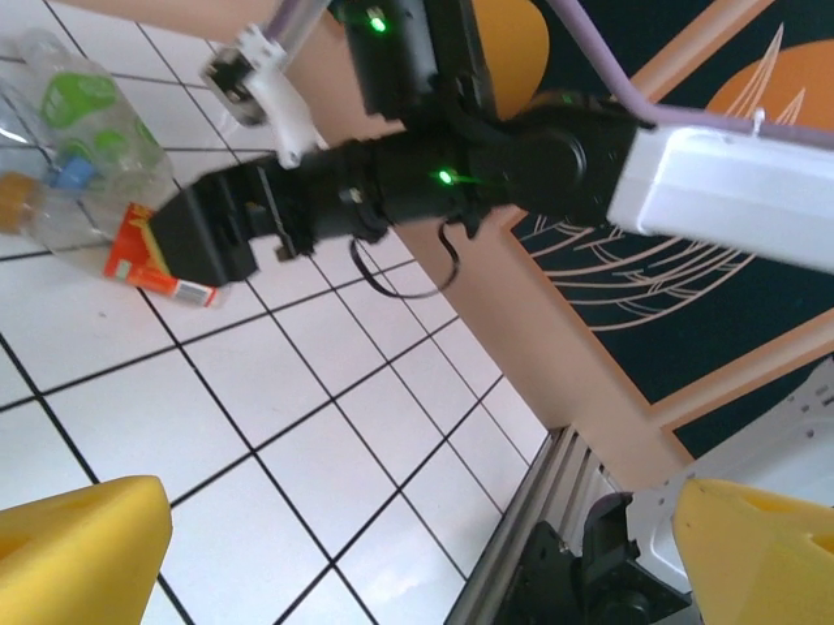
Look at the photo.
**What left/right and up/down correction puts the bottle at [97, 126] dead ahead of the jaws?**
10 in to the left and 1 in up to line up with the bottle at [97, 126].

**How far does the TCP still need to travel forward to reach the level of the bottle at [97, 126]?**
14 in or so.

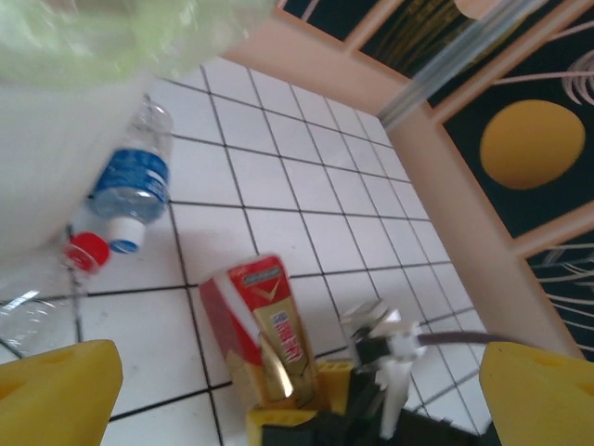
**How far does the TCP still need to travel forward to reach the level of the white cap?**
8 in or so.

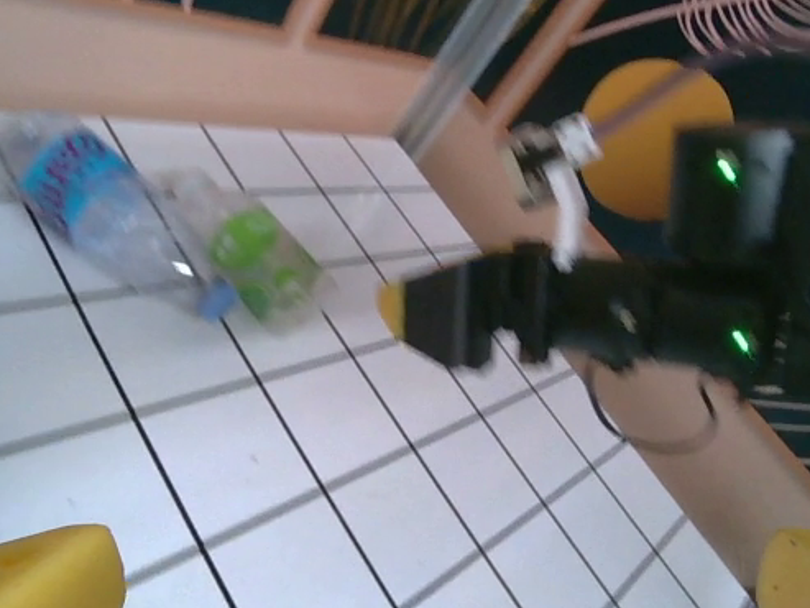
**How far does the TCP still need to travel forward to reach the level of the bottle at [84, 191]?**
14 in or so.

